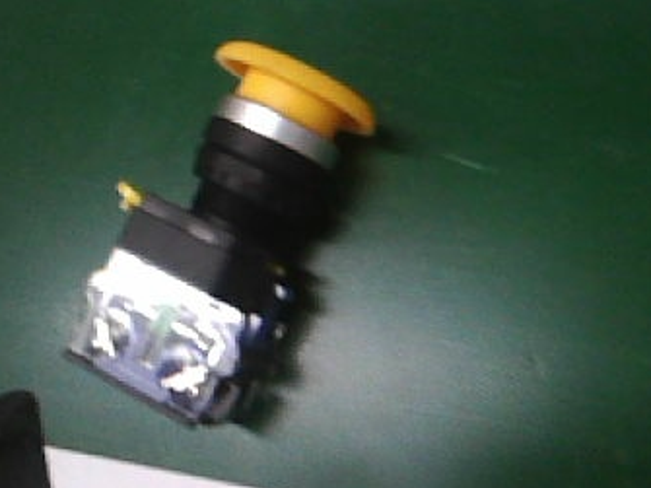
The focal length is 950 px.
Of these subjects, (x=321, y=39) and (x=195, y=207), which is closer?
(x=195, y=207)

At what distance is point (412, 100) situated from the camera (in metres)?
0.232

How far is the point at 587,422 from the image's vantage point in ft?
0.680

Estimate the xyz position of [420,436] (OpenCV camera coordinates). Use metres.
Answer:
(0.021, 0.043, 0.214)

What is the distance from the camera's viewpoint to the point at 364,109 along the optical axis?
216mm

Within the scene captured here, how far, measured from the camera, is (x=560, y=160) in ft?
0.725

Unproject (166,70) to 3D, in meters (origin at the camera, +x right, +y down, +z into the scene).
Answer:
(-0.041, -0.045, 0.248)

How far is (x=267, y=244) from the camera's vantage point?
0.715 ft

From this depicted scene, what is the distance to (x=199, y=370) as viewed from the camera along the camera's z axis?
0.686ft

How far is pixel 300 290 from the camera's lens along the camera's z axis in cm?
22.7

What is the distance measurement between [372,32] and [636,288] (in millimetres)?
89

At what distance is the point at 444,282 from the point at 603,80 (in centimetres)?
6.1

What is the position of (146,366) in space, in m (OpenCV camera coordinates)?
(-0.039, 0.026, 0.211)

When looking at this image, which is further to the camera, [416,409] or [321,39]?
[321,39]

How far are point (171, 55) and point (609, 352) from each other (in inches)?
5.17

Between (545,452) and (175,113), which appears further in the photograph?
(175,113)

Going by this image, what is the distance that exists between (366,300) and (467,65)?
0.063 meters

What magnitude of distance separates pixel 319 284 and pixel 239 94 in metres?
0.048

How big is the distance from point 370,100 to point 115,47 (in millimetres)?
71

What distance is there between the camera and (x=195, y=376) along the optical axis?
0.209 m

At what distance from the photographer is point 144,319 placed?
8.31 inches
